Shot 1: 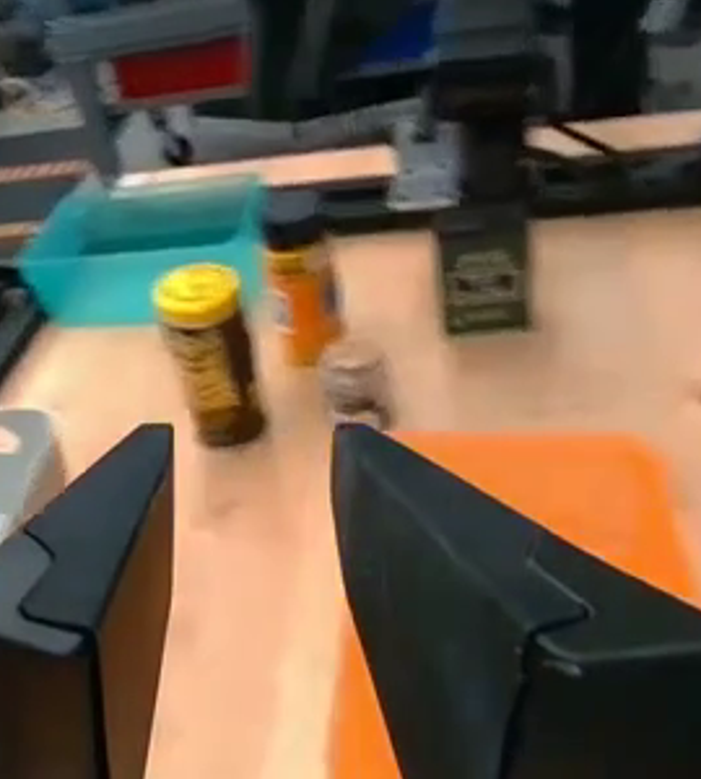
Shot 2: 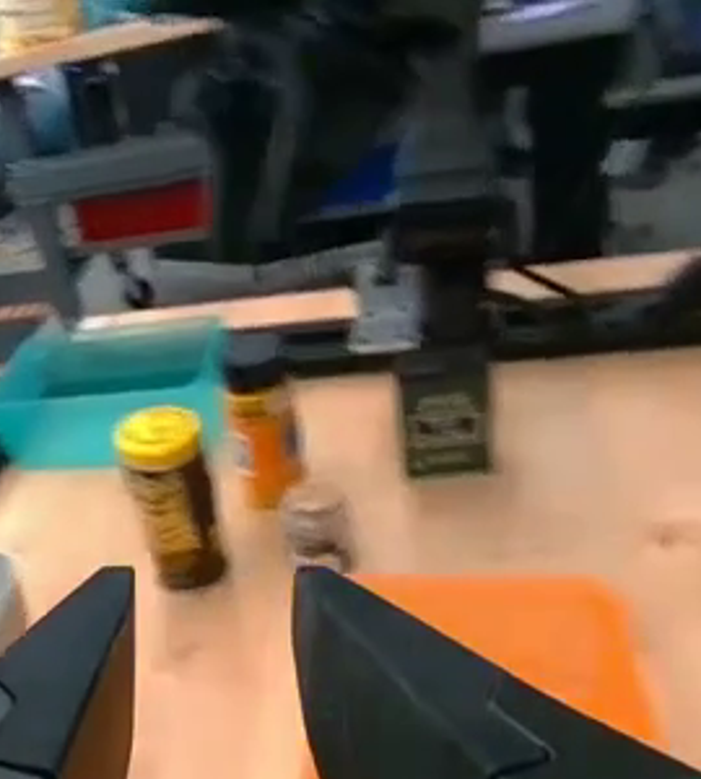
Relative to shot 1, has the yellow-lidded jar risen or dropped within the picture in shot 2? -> dropped
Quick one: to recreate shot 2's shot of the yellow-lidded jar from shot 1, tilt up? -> yes
